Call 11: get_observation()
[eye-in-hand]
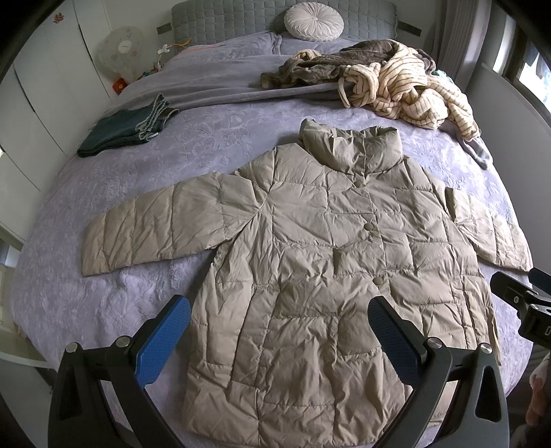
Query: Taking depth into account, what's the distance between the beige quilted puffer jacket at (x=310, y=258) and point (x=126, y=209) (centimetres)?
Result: 38.3
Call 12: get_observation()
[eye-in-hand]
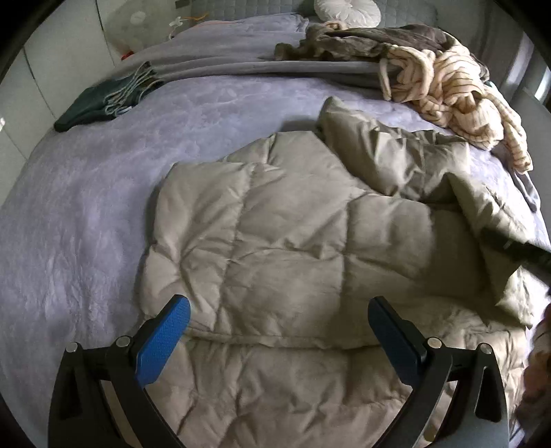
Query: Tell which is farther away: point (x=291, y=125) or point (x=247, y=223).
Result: point (x=291, y=125)
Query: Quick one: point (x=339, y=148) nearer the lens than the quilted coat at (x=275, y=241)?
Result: no
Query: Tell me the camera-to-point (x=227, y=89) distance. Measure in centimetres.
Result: 35.6
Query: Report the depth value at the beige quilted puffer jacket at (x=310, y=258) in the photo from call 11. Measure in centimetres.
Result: 32.1
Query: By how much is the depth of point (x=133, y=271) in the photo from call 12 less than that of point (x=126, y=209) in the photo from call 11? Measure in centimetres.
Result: 17.4
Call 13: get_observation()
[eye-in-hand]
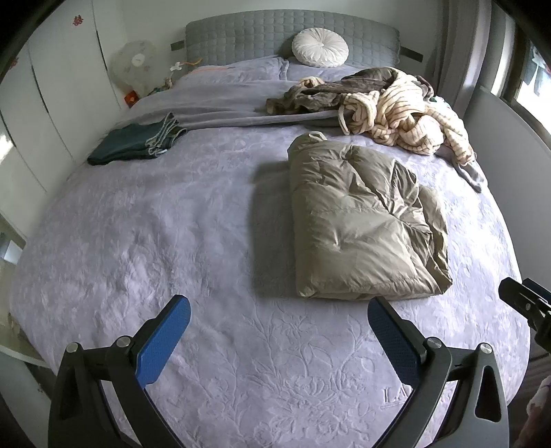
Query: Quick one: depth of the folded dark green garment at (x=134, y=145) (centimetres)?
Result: 56.4
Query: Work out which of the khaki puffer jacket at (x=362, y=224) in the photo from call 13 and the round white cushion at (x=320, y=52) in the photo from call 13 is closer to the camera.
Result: khaki puffer jacket
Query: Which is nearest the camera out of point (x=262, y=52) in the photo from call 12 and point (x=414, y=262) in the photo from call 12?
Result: point (x=414, y=262) in the photo from call 12
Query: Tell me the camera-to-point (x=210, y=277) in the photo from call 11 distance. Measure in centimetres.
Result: 30.4
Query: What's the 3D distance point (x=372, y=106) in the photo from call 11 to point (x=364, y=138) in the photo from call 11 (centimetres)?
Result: 27.8
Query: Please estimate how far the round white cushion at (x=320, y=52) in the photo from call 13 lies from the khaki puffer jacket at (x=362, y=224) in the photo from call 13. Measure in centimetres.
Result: 128.5
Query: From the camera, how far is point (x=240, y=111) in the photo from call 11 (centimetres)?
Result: 55.3
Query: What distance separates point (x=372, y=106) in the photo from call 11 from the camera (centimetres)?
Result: 55.7
